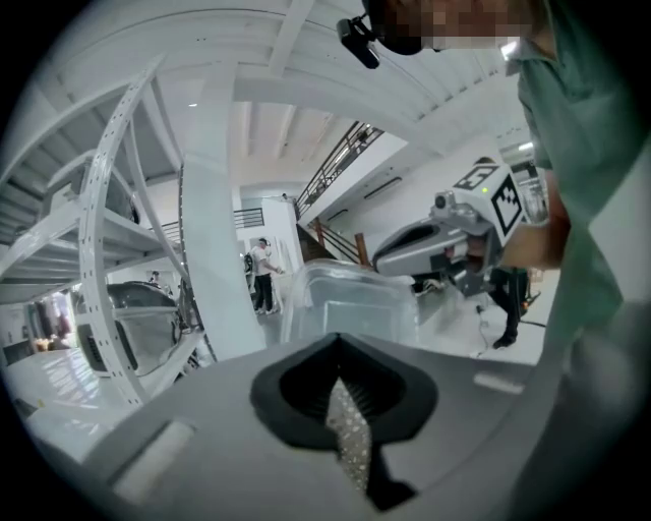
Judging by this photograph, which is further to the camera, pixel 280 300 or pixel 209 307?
pixel 280 300

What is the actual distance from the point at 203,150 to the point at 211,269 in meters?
0.599

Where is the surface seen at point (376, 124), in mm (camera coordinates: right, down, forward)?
(508, -1489, 1333)

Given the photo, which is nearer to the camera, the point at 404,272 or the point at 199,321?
the point at 404,272

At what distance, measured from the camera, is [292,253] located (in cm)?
309.0

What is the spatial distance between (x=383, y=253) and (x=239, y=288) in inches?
25.46

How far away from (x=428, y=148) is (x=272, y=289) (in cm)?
379.7

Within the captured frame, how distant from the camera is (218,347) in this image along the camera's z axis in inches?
21.00

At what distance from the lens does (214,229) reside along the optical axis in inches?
22.51

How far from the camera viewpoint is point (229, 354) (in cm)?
55.2

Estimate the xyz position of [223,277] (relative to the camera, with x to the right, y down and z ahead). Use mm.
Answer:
(-461, 76, 581)

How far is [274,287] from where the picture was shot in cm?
306.8

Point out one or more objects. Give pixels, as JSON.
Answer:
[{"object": "container", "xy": [350, 303]}]

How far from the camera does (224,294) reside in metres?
0.577

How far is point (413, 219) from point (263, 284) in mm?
3424

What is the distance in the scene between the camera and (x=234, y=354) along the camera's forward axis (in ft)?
1.849

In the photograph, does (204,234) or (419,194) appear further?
(419,194)

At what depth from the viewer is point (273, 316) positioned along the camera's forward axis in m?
2.897
